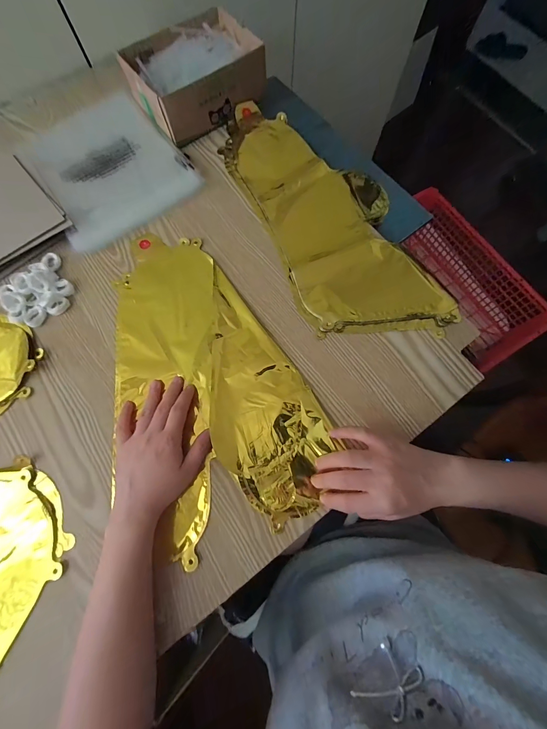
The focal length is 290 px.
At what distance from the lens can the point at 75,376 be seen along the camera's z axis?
368mm

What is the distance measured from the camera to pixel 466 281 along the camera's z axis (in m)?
0.82

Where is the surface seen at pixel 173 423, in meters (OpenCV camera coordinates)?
(-0.110, 0.065, 0.322)

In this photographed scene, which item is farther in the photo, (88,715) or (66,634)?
(66,634)

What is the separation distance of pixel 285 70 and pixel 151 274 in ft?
2.73

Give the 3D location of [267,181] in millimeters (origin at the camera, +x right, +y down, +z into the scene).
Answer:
(-9, -282, 448)

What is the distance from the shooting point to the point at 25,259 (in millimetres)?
404

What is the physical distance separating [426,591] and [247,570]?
0.569 feet

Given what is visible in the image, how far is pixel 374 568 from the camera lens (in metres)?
0.29

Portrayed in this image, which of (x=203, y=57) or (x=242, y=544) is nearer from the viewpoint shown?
(x=242, y=544)

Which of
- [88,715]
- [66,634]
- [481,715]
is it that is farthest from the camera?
[66,634]

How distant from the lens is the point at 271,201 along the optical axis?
43.1cm

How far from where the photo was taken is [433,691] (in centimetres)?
18.2

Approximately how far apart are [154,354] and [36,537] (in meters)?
0.23

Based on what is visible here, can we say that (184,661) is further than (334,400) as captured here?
Yes

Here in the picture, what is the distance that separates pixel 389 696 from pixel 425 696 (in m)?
0.02

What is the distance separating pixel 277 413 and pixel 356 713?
0.771ft

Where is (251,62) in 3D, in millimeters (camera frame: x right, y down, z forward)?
(-33, -451, 434)

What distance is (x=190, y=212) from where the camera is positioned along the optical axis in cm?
43.2

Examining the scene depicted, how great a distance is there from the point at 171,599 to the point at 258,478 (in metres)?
0.15

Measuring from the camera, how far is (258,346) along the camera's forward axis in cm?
37.1

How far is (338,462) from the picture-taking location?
0.30 metres

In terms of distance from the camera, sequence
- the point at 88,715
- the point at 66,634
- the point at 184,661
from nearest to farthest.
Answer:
the point at 88,715
the point at 66,634
the point at 184,661
